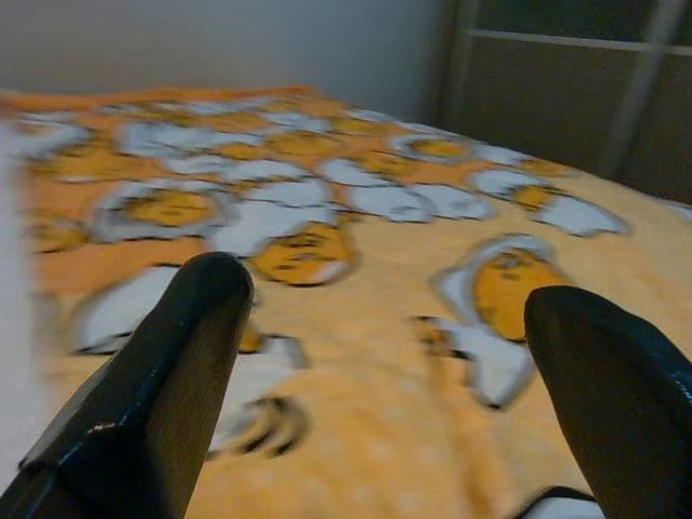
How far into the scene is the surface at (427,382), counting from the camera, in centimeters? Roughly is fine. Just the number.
31
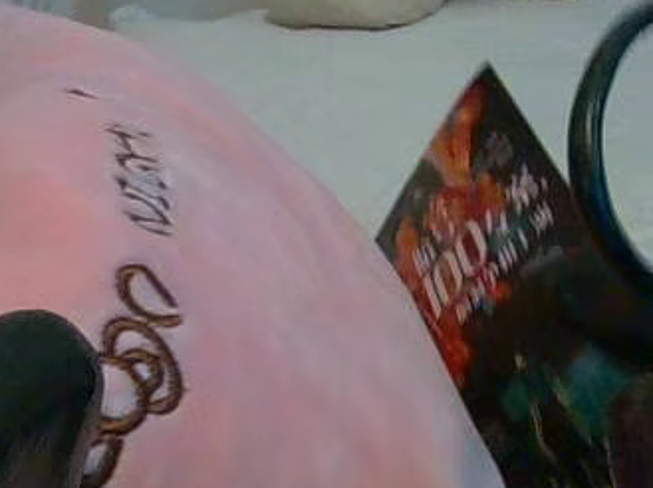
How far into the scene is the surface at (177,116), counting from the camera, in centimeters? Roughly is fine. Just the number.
25
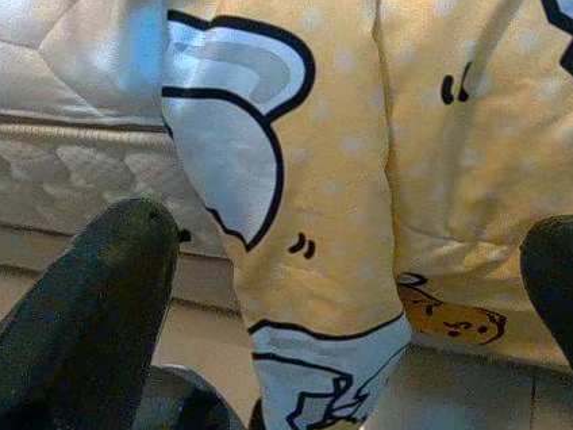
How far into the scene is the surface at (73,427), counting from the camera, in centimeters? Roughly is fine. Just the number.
7
